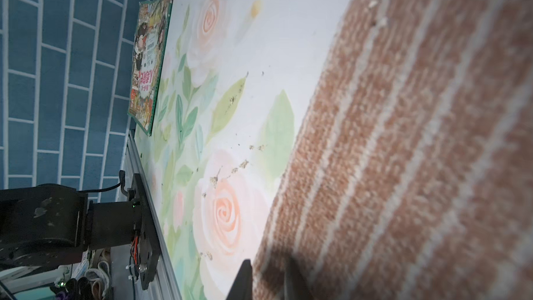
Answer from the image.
Operator: If someone wants to set a spoon beside the book on the same side as the gripper, which side, left or right, in the camera's view should they use?
[A] left
[B] right
Robot: [B]
Operator: Would the book mostly fit inside a crop of the image's right half?
[A] no
[B] yes
Robot: [A]
Operator: Should a person facing the camera turn left to look at the cloth at [405, 215]?
[A] yes
[B] no
Robot: [A]
